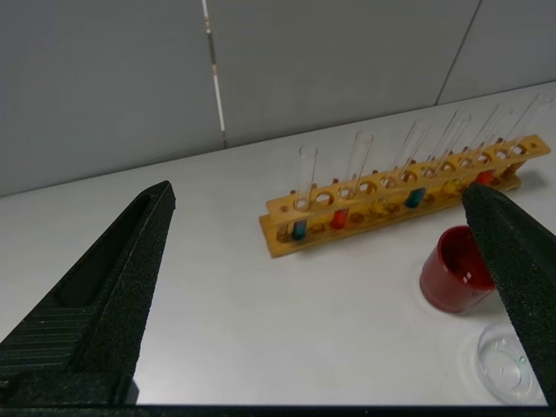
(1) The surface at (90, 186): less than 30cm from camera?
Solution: No
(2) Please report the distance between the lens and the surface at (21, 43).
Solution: 41.7cm
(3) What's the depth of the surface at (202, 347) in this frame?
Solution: 44.8cm
